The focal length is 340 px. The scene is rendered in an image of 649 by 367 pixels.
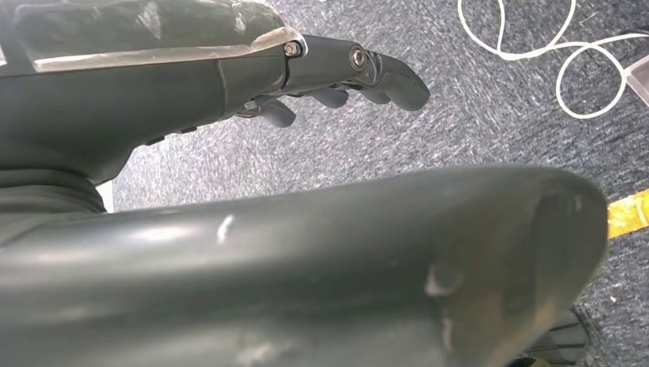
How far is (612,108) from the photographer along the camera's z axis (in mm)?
528

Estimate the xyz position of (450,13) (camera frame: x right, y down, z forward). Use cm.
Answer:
(26.7, -36.0, 72.1)

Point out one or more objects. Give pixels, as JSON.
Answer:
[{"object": "white cord", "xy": [534, 53]}]

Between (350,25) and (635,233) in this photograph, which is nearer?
(635,233)

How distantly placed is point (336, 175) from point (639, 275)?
0.577m

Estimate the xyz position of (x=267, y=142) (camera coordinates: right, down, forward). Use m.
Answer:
(-0.170, -0.122, 1.026)

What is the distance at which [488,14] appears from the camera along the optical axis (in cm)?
67.2

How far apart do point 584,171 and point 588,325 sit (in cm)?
23.5

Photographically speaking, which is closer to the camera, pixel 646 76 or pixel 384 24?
pixel 646 76

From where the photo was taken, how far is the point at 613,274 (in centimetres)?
49.2

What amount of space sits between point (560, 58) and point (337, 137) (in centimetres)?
47.7

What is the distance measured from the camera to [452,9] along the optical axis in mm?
719

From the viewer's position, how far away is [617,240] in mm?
497

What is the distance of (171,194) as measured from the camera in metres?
1.334

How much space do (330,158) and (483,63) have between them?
39.8cm

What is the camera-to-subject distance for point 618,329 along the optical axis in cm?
48.1

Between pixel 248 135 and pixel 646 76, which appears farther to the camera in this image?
pixel 248 135

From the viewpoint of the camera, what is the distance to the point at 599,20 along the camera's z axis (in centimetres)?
55.7
